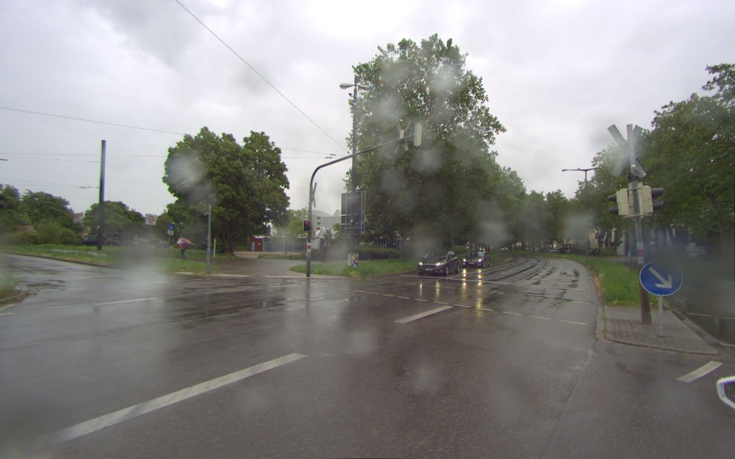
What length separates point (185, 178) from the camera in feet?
111

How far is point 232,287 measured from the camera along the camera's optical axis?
42.3 feet

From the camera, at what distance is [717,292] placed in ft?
19.8

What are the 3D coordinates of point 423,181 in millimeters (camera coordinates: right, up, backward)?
(4839, 4364, -34027)

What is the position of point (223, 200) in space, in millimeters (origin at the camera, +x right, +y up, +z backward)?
(-13828, 2899, -35540)

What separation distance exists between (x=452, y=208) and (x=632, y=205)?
36.1m

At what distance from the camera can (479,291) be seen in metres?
13.0

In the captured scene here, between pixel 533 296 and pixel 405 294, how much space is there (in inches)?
194

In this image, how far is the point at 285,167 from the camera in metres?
41.5

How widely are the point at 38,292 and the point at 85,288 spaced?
126 centimetres

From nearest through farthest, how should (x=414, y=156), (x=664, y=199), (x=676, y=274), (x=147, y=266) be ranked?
(x=676, y=274), (x=147, y=266), (x=414, y=156), (x=664, y=199)

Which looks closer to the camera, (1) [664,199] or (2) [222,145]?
(2) [222,145]

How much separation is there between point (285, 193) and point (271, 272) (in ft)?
76.3

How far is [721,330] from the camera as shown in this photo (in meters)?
5.93

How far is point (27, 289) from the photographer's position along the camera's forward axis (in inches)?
429

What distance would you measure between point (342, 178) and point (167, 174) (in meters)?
18.6

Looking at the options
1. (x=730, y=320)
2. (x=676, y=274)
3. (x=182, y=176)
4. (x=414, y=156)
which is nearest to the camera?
(x=730, y=320)

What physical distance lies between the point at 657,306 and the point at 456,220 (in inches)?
1489

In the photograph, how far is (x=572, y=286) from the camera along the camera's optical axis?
7.24 metres

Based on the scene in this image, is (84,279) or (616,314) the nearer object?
(616,314)

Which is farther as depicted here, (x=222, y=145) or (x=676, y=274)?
(x=222, y=145)

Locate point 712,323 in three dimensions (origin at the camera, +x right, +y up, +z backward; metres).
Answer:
(5.46, -1.39, -6.01)

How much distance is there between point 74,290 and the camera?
11357mm
